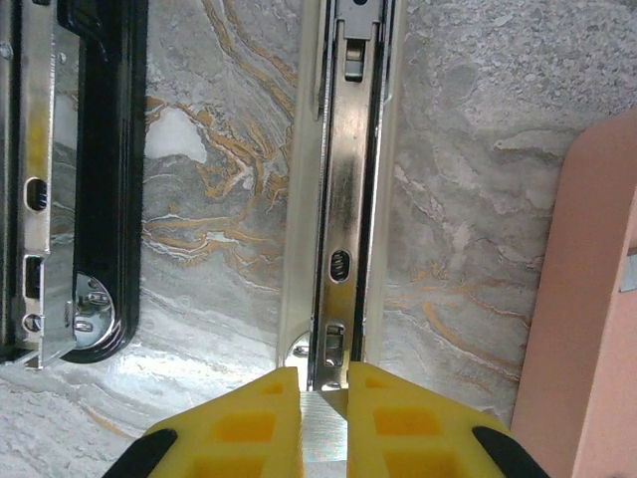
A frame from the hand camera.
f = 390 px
Query: To widen the gap between the beige stapler at (338, 179) and the black stapler at (100, 179) by moving only the beige stapler at (338, 179), should it be shoved left or right in the image?
Result: right
Query: Suppose the salmon-pink box at (587, 299) gets bumped rightward in the photo. Does that move it toward the centre?
Result: no
Query: From the camera's viewpoint, would 'go left of the black stapler at (100, 179)' be a good hint for finding the beige stapler at (338, 179)?
Result: no
Query: Does moving the salmon-pink box at (587, 299) to the image centre require decreasing its x-coordinate?
Result: yes
